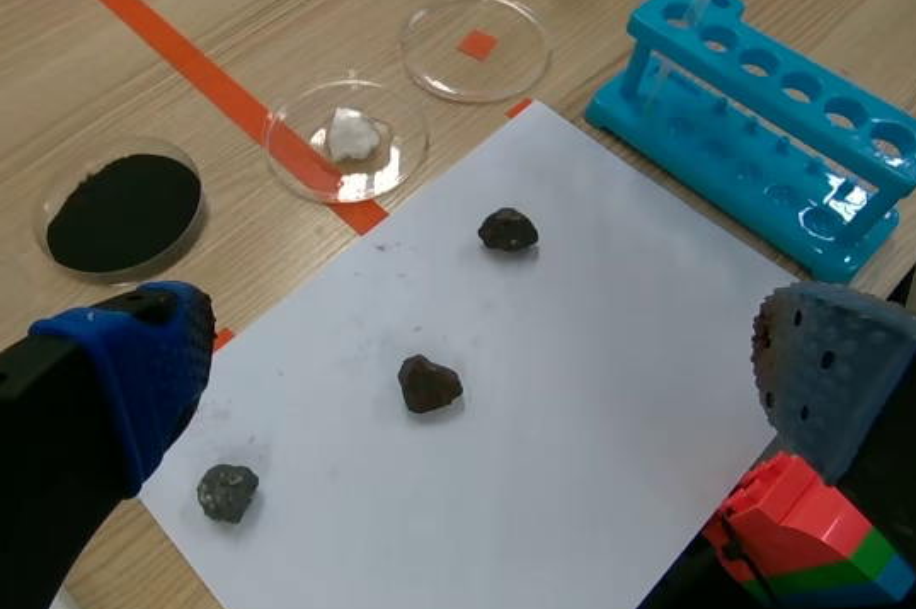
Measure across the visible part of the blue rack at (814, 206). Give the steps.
Physical size ≈ 16.1 cm
Edge pixels: (633, 37), (898, 219)
Size in pixels = √((898 - 633)² + (219 - 37)²) = 321 px
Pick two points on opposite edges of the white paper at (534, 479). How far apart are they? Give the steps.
Physical size ≈ 20.8 cm
Edge pixels: (349, 249), (636, 606)
Size in pixels = √((636 - 349)² + (606 - 249)²) = 458 px
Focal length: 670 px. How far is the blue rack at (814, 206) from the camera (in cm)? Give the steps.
Distance from the camera = focal length · physical size / size in pixels = 670 · 16.1 / 321 = 33.6 cm
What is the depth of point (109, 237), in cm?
34.4
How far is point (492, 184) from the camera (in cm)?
36.1
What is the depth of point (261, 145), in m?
0.38
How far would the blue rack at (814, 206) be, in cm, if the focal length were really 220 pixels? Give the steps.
Distance from the camera = focal length · physical size / size in pixels = 220 · 16.1 / 321 = 11.0 cm
